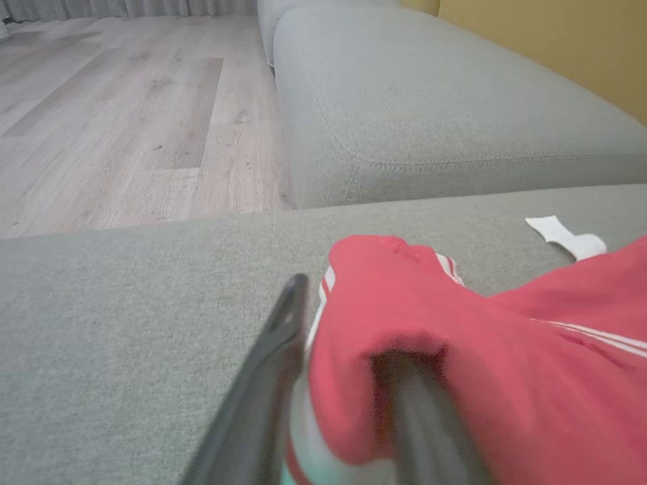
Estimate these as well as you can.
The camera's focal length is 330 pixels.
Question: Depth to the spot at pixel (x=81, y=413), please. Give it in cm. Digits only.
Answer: 13.9

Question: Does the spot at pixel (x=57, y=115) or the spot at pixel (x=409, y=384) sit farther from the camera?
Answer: spot at pixel (x=57, y=115)

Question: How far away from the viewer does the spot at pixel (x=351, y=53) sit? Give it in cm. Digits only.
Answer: 67.0

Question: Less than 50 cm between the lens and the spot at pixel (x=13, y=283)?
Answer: yes

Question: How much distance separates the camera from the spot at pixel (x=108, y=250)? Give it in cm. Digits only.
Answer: 22.6

